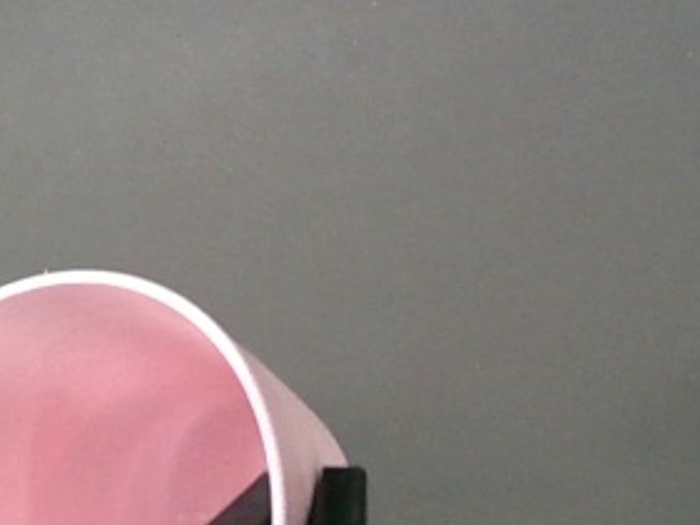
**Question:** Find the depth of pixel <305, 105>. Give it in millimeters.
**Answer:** About 594 millimeters.

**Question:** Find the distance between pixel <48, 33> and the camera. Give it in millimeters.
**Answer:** About 639 millimeters.

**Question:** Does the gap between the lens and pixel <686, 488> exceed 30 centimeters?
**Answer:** Yes.

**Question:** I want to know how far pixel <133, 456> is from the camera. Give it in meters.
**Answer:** About 0.212 meters.

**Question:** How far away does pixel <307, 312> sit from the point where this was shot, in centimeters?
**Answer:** About 62.0 centimeters.

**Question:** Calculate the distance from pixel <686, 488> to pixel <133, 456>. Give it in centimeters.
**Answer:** About 44.0 centimeters.

